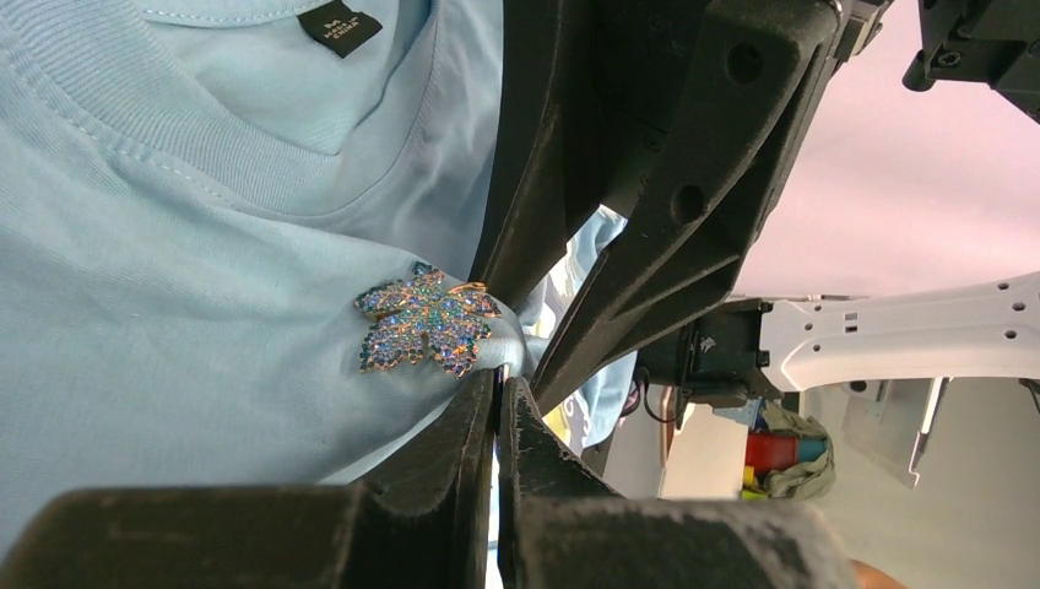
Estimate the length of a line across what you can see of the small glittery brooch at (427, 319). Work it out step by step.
True size ~ 3.4 cm
Opposite edges: (367, 315), (486, 323)
Size in the image = sqrt((486 - 367)**2 + (323 - 315)**2) = 119 px
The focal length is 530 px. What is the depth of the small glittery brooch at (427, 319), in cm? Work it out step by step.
Depth = focal length * true size / size in the image = 530 * 3.4 / 119 = 15.1 cm
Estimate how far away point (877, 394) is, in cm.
82.0
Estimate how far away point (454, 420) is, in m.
0.10
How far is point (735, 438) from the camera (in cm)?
267.1
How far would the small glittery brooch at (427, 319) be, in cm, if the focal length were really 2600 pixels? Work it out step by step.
Depth = focal length * true size / size in the image = 2600 * 3.4 / 119 = 74.3 cm
